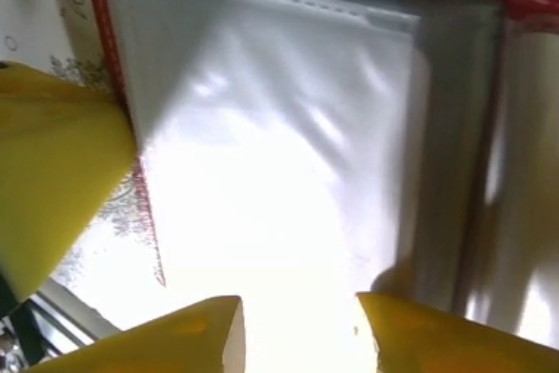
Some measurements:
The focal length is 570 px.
Which side of the fingers is the top pocket at (274, 133) on, and how far over? Measure in centimeters. left: 0.4 cm
How far past the fingertips, in the pointing direction, is the top pocket at (274, 133)? Measure in centimeters. 0.8 cm
quick one: wrist camera frame, up or down for the fingers to point at the top pocket at (274, 133) up
